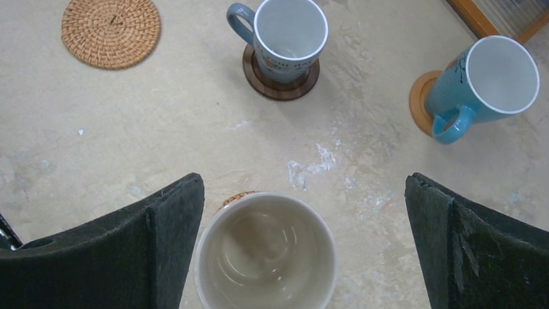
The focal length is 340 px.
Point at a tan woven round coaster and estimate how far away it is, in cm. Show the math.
Location: (112, 16)
Opposite edges: (62, 26), (159, 26)
Size in the image = 159 - 62 = 97 px
Physical size: about 9.8 cm
Depth = focal length * physical size / size in the image = 340 * 9.8 / 97 = 34.4 cm
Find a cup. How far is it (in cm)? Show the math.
Location: (286, 38)
Opposite edges: (254, 49), (317, 5)
Size in the image = sqrt((317 - 254)^2 + (49 - 5)^2) = 77 px
Physical size: about 7.2 cm
Depth = focal length * physical size / size in the image = 340 * 7.2 / 77 = 31.8 cm
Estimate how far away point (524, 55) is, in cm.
34.3
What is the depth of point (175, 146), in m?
0.361
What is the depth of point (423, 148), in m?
0.420
